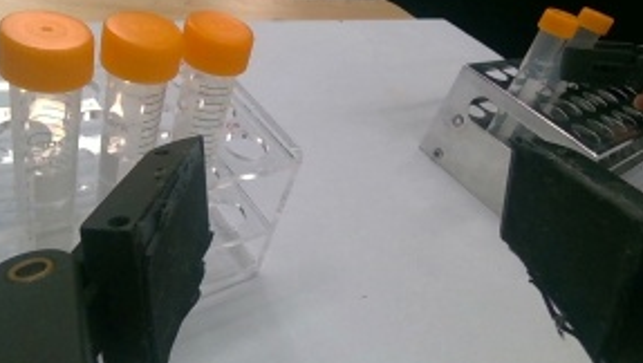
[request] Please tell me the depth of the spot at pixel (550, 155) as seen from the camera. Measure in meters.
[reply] Around 0.090 m.
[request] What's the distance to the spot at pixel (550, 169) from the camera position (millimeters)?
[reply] Around 88 mm.
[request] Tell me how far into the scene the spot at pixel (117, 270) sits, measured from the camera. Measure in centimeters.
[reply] Around 6.8 cm.
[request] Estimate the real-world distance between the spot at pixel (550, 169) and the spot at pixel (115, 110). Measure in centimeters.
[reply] Around 10.9 cm.
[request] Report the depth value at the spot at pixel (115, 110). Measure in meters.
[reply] Around 0.133 m.
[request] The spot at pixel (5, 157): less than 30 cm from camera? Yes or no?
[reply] Yes.
